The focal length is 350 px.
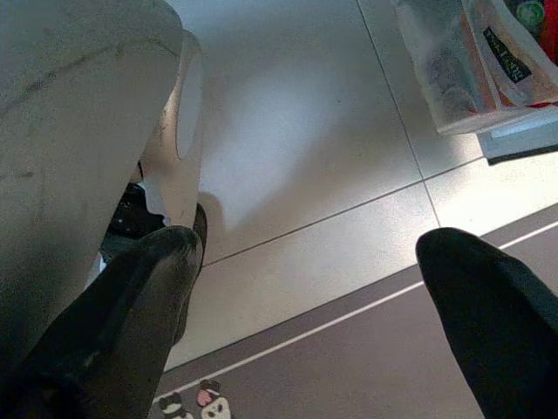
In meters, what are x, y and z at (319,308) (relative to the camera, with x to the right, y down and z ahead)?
(0.067, 0.171, 0.577)

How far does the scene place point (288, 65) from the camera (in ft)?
1.84

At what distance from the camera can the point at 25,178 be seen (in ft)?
0.26

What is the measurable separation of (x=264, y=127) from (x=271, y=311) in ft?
0.97

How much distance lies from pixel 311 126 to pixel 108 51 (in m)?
0.48

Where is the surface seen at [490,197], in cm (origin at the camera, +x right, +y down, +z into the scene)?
(36.1, -0.9, 60.3)

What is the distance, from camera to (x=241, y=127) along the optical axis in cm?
56.0

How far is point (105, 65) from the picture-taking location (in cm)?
10.7

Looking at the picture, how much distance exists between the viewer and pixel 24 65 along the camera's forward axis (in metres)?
0.08

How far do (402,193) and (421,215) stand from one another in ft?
0.17

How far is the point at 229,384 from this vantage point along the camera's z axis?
21.96 inches

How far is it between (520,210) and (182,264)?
2.261ft

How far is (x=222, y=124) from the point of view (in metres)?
0.56

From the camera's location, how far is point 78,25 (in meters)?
0.10

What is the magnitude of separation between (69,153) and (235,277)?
494mm

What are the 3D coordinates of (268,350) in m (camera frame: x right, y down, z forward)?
(-0.016, 0.235, 0.566)

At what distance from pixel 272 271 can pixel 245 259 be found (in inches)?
1.90

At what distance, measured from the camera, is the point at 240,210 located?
56.5 centimetres
